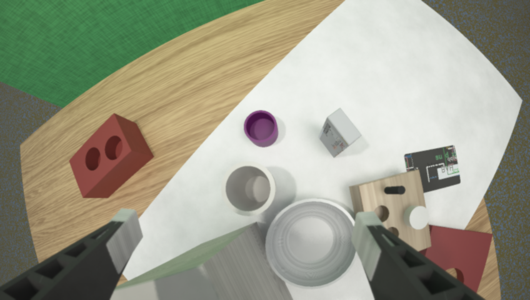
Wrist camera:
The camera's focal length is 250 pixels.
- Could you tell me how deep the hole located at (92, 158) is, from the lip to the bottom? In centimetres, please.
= 3
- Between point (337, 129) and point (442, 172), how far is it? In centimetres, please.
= 19
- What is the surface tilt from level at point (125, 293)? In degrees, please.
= 0
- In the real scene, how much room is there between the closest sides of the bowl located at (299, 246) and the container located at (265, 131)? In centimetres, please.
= 7
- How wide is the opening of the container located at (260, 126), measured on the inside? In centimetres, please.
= 3
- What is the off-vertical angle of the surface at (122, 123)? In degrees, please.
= 1
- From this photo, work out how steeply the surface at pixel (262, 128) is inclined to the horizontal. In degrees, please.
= 0
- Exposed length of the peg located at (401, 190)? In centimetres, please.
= 4
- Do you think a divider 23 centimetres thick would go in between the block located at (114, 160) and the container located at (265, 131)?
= No.
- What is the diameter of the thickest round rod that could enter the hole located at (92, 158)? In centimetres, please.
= 3
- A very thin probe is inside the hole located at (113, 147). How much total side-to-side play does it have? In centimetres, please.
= 3
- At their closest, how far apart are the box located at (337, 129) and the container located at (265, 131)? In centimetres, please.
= 5
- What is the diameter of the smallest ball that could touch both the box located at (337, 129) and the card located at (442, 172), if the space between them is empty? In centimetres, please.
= 8
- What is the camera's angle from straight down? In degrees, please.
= 11
